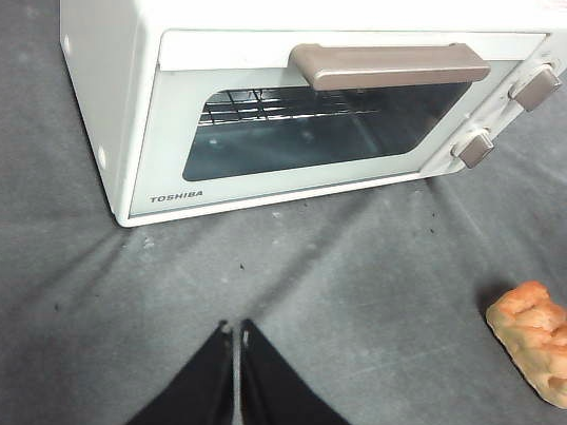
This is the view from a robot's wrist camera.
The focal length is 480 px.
delta to the bread (gripper frame) = Right: 24.5 cm, down: 15.1 cm, forward: 23.9 cm.
